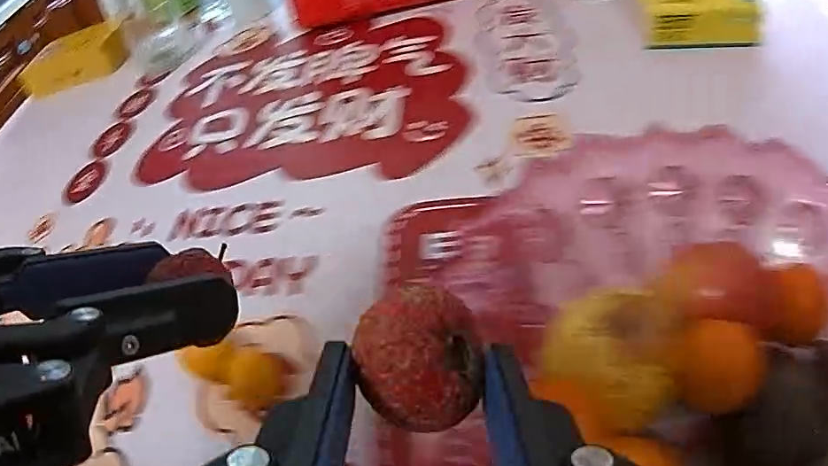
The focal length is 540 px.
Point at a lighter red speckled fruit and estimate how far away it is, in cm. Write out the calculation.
Pixel: (415, 360)
Edges: (404, 285), (433, 433)
Apparent span = √((433 − 404)² + (433 − 285)²) = 151 px
True span ≈ 3.4 cm
Distance from the camera = focal length × true span / apparent span = 540 × 3.4 / 151 = 12.2 cm
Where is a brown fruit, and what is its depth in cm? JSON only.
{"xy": [810, 417], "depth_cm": 17.5}
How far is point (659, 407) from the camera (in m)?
0.204
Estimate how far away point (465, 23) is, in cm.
56.3
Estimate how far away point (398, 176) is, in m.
0.407
